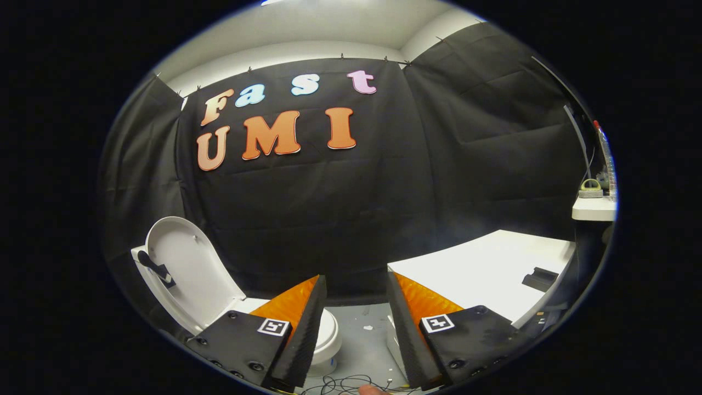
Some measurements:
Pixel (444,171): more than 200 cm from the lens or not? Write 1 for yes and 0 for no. 0
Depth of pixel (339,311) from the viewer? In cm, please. About 93.3 cm.
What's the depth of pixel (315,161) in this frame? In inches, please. Somewhere near 41.6 in.
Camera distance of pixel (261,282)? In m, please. It's 1.080 m away.
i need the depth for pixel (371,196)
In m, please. I'd estimate 1.102 m.
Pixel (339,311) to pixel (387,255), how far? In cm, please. About 52.5 cm apart.
